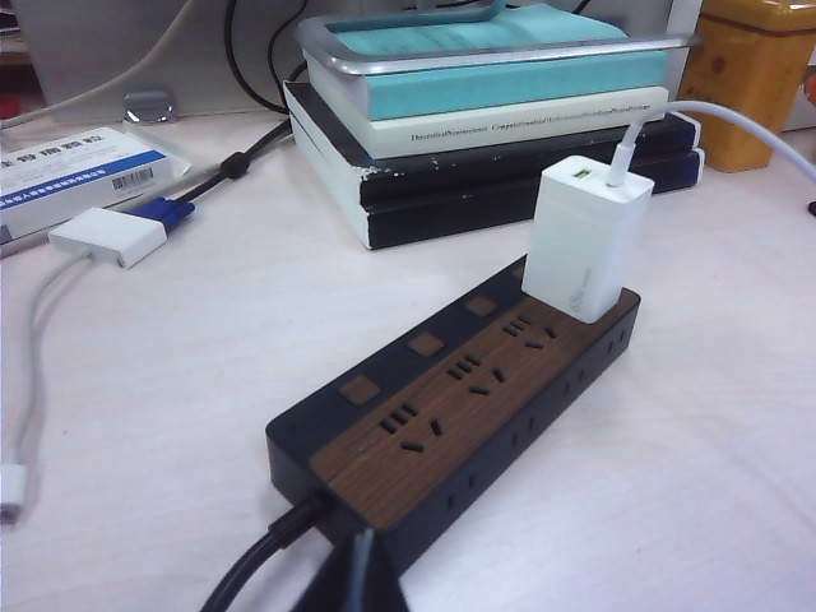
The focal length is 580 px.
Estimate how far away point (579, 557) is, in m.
0.222
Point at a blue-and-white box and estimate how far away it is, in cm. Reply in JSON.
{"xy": [75, 171], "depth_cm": 42.1}
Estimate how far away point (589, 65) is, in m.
0.432
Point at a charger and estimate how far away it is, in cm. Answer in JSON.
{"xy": [582, 239], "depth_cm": 26.6}
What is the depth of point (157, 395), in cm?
28.1
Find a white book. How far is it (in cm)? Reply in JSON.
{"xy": [510, 125], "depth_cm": 42.1}
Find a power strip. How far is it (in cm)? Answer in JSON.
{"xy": [448, 422], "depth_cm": 23.1}
